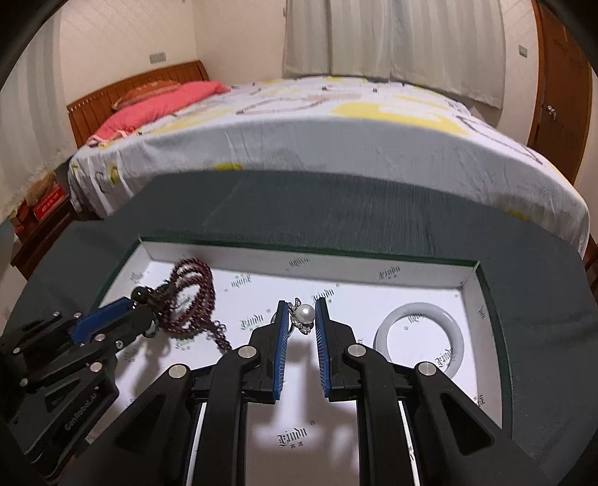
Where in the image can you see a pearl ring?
(305, 314)

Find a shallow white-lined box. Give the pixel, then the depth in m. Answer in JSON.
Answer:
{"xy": [373, 261], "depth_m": 0.168}

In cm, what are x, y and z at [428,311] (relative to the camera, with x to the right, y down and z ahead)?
(9.8, 4.7, 15.3)

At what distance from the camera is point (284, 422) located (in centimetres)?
11.4

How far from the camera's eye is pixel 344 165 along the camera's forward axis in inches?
14.02

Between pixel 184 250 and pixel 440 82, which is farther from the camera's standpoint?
pixel 440 82

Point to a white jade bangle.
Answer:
(419, 338)

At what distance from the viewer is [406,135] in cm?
29.8

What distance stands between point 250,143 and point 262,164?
0.050 metres

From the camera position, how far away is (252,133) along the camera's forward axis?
1.270ft

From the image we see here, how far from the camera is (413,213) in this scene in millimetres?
270

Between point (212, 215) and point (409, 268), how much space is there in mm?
260

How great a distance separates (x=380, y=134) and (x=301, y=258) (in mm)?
263

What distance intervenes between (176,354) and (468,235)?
0.334 metres

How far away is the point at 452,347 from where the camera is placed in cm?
13.1

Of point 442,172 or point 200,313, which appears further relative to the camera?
point 442,172

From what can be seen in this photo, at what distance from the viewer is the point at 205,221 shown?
29.5 centimetres

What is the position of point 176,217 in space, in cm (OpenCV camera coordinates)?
(-19.0, -5.1, 30.6)

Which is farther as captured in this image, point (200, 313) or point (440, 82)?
point (440, 82)

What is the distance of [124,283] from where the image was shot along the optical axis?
18.2 centimetres
